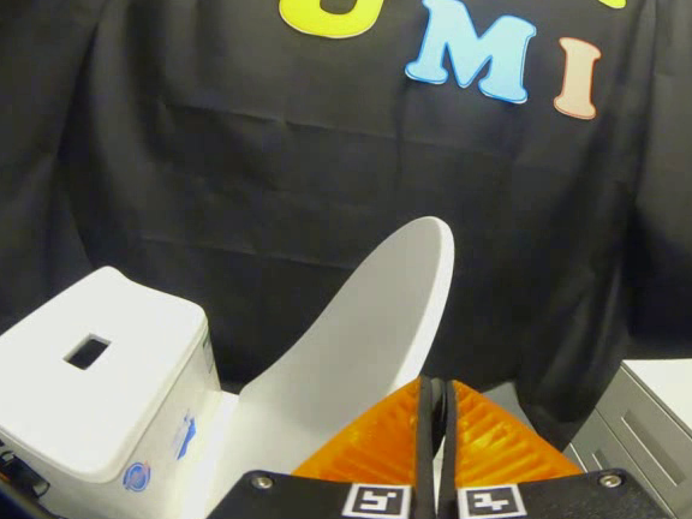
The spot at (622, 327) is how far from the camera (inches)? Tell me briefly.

Looks like 41.7 inches.

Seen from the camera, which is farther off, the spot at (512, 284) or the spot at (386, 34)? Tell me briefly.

the spot at (512, 284)

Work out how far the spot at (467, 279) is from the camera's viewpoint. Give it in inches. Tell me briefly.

I'd estimate 44.4 inches.

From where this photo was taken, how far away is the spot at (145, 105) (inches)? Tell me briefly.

34.7 inches.

